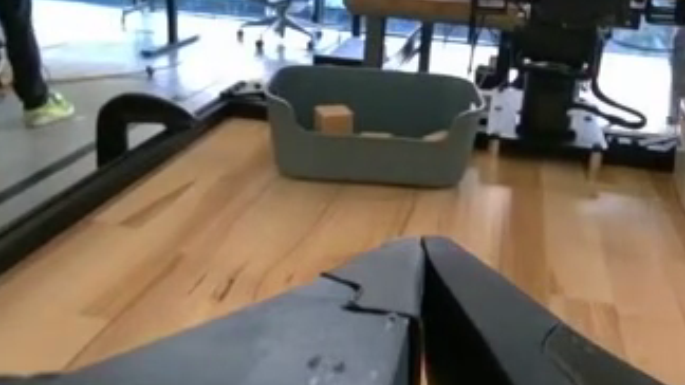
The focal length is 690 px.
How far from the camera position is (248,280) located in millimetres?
473

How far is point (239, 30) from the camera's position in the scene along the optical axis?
4.766 meters

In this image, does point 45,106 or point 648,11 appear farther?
point 45,106

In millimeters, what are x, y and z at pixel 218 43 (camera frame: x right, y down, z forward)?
(-861, -1040, 4727)

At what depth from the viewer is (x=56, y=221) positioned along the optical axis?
51.6 cm

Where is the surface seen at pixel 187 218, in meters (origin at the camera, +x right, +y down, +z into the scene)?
(-0.125, 0.020, 0.555)

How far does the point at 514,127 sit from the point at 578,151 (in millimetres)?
74

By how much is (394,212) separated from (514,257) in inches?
4.42

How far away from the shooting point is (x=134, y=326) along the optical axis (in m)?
0.417

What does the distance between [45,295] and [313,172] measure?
26.5cm

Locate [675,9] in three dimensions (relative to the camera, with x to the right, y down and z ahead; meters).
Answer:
(0.284, -0.156, 0.568)

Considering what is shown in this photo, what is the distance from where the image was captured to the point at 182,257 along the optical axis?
0.500m

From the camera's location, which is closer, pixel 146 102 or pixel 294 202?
pixel 294 202

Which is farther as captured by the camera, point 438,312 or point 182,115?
point 182,115

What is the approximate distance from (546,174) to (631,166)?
10.7cm

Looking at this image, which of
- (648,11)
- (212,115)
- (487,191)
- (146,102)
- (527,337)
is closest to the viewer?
(527,337)

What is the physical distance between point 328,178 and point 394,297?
558 millimetres

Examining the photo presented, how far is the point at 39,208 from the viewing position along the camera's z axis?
51.4 cm

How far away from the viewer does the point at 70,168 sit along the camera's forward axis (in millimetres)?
2834

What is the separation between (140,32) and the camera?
487.5 cm

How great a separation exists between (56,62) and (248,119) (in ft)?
12.369

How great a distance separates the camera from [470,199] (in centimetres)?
62.3

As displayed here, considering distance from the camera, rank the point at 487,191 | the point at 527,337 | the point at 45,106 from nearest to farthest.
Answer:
the point at 527,337 → the point at 487,191 → the point at 45,106
